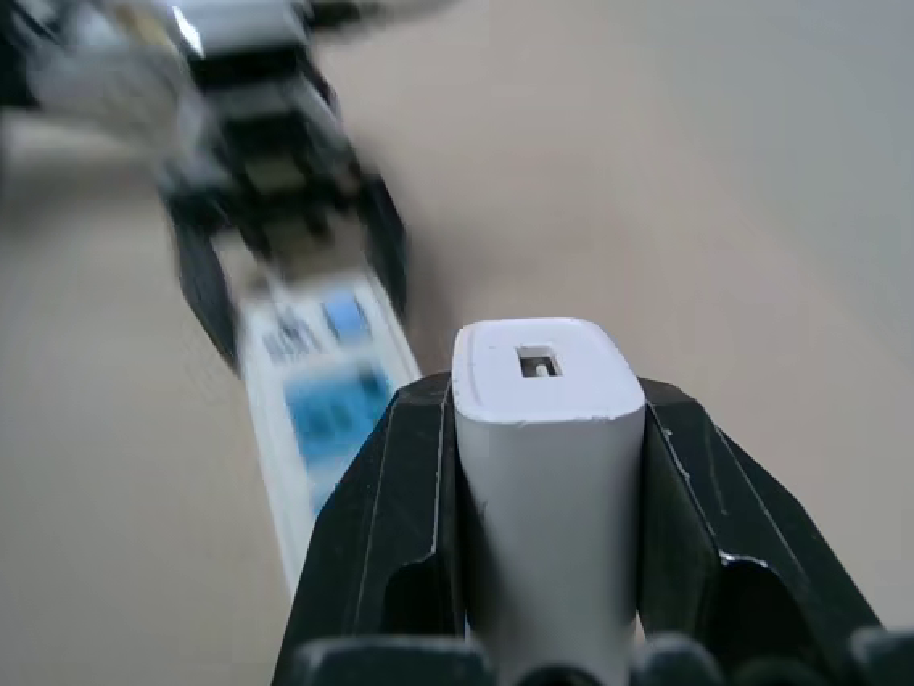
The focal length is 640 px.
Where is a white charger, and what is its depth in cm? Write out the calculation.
Pixel: (547, 396)
Endpoints: (475, 507), (638, 507)
Size in pixels = 638 - 475 = 163 px
Actual size ~ 1.9 cm
Distance from the camera = focal length * actual size / size in pixels = 640 * 1.9 / 163 = 7.5 cm
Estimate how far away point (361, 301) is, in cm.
24.4
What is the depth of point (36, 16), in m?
0.267
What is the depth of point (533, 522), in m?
0.070
